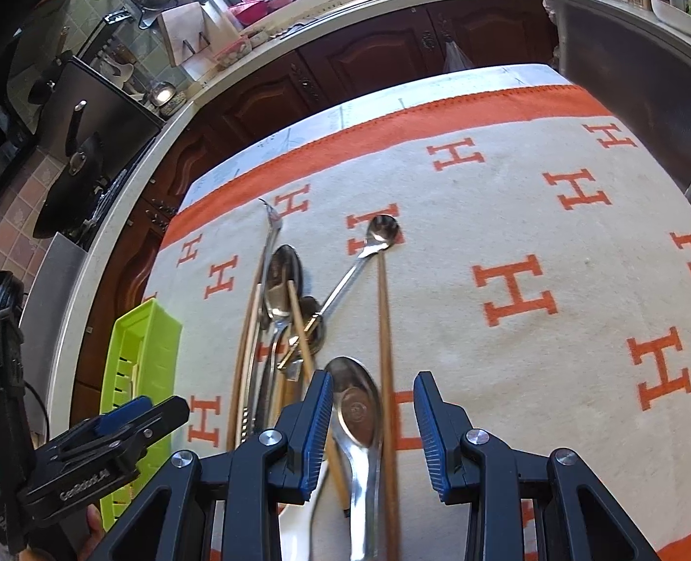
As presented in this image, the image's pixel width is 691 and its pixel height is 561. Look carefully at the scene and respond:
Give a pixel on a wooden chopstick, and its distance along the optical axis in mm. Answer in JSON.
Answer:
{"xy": [385, 363], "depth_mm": 182}

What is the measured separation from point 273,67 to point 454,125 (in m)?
0.686

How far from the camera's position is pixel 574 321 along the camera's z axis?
14.1cm

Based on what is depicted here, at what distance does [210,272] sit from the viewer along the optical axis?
327mm

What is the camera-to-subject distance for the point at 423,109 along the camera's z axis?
313mm

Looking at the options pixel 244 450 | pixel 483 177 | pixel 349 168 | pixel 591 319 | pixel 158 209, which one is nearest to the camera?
pixel 244 450

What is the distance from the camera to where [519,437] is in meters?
0.126

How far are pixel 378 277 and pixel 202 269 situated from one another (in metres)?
0.233

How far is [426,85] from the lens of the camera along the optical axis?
0.357 meters

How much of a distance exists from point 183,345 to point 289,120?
793 millimetres

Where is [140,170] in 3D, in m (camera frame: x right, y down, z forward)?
(-0.469, -0.259, 0.533)

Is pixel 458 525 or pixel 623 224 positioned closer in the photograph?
pixel 458 525

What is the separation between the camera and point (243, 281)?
0.942ft

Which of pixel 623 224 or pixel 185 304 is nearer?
pixel 623 224

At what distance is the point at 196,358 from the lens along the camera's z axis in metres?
0.269

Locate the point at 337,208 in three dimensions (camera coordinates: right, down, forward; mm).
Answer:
(-8, -68, 278)

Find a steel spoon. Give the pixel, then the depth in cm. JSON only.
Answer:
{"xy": [359, 413], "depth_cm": 17.0}

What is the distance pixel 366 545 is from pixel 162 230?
2.324ft

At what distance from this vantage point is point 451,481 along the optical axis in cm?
6.1
